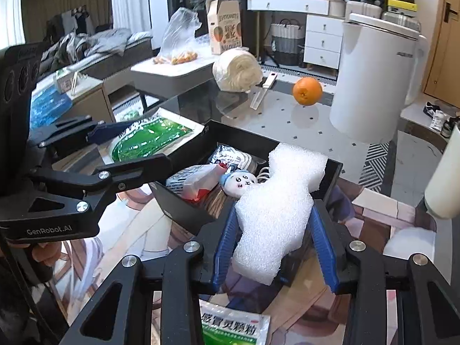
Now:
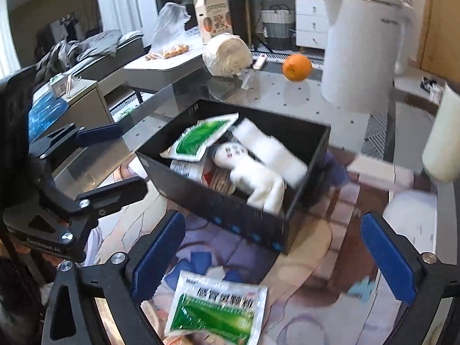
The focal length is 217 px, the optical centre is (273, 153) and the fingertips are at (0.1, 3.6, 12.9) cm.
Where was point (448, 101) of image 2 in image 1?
[456, 142]
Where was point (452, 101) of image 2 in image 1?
out of view
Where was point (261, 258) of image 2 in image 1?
[265, 288]
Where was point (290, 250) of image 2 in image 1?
[294, 281]
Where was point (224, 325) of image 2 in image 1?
out of view
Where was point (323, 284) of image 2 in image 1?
[324, 315]
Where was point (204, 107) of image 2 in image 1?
[215, 130]
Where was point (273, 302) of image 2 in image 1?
[274, 330]
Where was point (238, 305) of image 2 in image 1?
[242, 331]
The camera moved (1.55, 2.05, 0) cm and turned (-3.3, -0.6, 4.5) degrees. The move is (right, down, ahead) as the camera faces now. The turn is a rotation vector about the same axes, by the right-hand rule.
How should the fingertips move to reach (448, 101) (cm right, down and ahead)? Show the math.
In image 1: (456, 142)
Lens distortion: too large to triangulate
Estimated depth: about 18.9 cm
Right of the camera: about 20.7 cm
Down from the camera: about -6.2 cm
Offset = (right, down, depth) - fingertips = (20.7, -6.2, 18.9) - (0.1, 3.6, 12.9) = (20.6, -9.8, 6.0) cm
Between the fingers? no
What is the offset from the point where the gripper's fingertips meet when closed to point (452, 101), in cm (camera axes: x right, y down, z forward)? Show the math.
In image 1: out of view, so can't triangulate
Estimated depth: about 18.0 cm
Right of the camera: about 20.6 cm
Down from the camera: about -5.9 cm
Offset = (right, down, depth) - fingertips = (20.6, -5.9, 18.0) - (0.1, 3.6, 12.9) = (20.5, -9.5, 5.1) cm
Between the fingers? no
